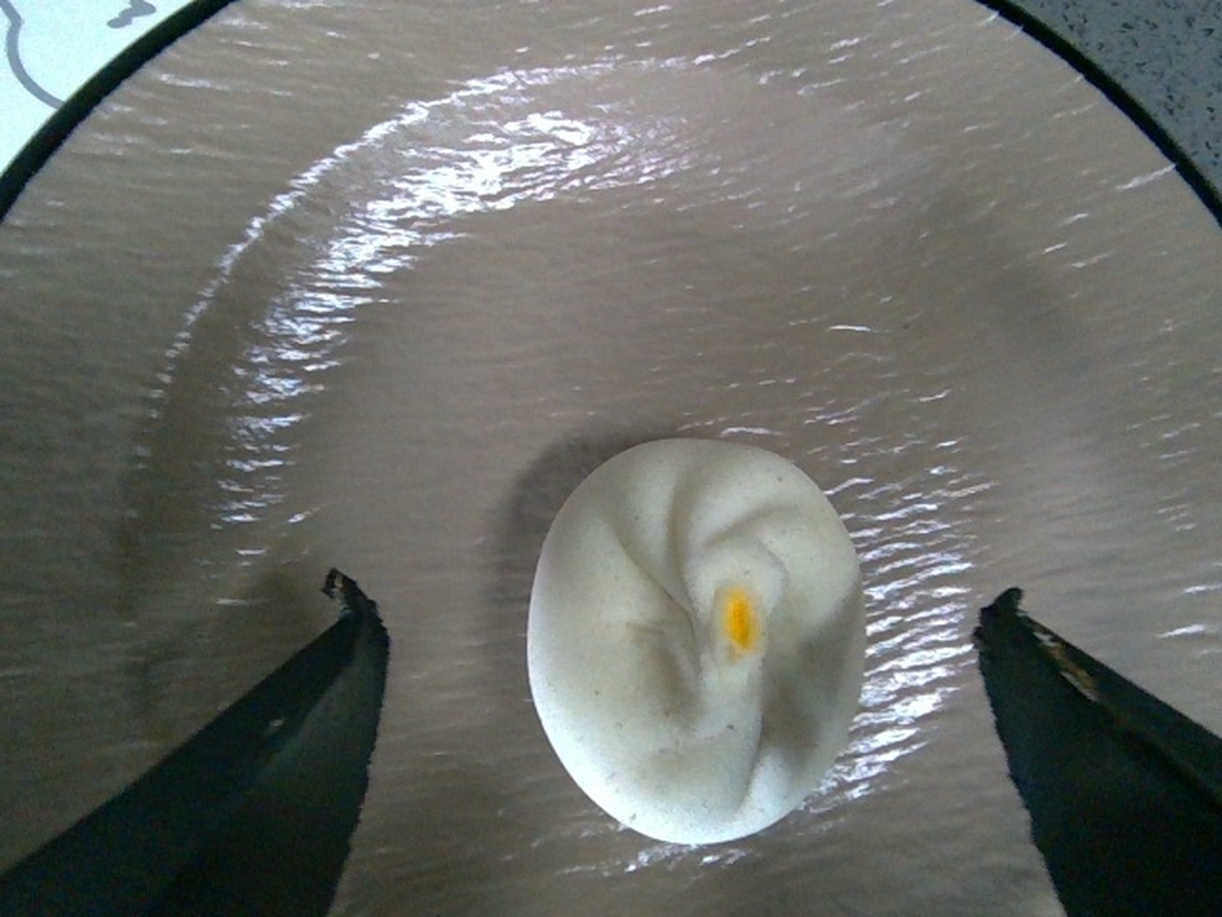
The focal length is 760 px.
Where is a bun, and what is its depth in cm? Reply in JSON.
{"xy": [697, 640], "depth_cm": 9.7}
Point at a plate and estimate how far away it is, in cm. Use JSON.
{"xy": [575, 287], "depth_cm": 12.6}
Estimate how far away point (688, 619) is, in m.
0.097
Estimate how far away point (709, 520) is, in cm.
10.2
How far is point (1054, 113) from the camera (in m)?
0.129
